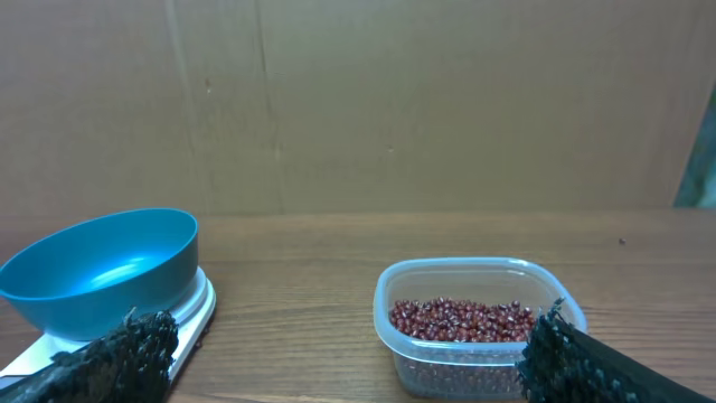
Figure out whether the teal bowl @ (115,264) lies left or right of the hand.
left

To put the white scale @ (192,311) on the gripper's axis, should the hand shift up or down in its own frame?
down

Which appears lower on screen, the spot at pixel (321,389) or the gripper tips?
the spot at pixel (321,389)

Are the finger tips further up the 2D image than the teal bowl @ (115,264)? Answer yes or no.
no

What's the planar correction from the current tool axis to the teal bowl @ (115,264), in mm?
left 277, down 169

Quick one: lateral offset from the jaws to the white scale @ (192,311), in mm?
left 165

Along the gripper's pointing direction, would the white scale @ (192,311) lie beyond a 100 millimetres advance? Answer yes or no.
yes

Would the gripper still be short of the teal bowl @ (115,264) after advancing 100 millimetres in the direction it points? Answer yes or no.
yes

